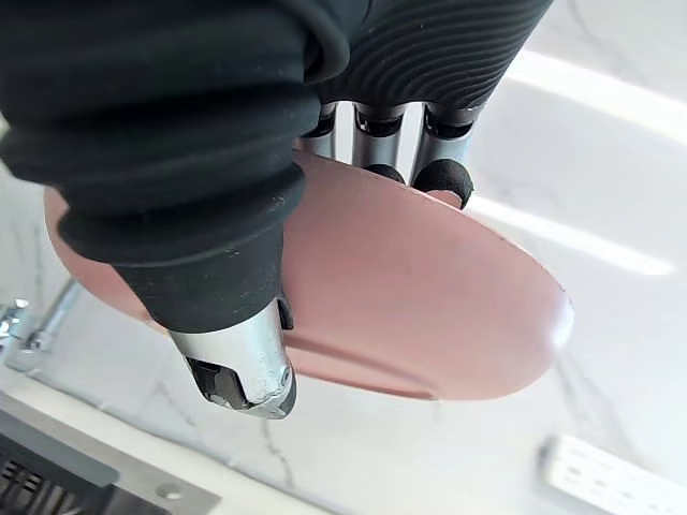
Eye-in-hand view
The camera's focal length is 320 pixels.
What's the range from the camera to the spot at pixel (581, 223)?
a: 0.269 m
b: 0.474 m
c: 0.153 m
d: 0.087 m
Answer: b
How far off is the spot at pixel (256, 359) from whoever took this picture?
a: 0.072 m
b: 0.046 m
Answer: a
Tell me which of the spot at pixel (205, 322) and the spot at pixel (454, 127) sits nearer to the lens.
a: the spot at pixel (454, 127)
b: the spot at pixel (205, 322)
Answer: b
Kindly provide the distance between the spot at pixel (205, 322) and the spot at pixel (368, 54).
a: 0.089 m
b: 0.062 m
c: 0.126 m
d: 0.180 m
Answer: b
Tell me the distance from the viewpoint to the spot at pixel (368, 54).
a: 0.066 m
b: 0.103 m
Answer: a
